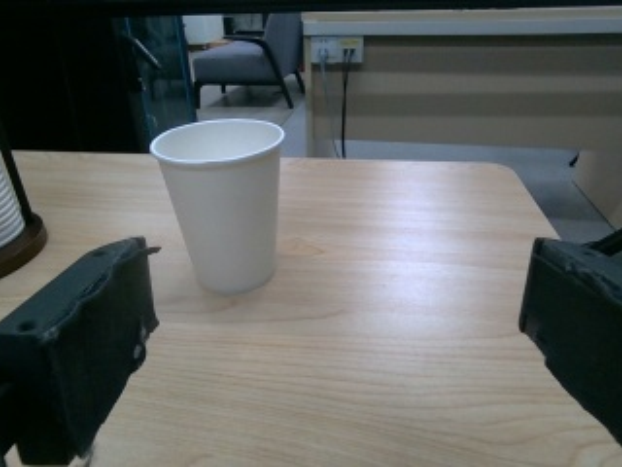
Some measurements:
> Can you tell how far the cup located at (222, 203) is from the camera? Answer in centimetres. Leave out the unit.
22.4
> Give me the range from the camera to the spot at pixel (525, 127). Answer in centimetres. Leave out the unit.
142.6
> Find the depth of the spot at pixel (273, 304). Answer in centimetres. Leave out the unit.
25.2
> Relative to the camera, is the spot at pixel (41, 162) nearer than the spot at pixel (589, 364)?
no
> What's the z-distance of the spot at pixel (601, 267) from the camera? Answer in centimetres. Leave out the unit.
7.6
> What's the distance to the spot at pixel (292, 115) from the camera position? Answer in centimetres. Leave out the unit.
311.7
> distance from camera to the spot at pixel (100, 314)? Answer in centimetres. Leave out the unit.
7.2
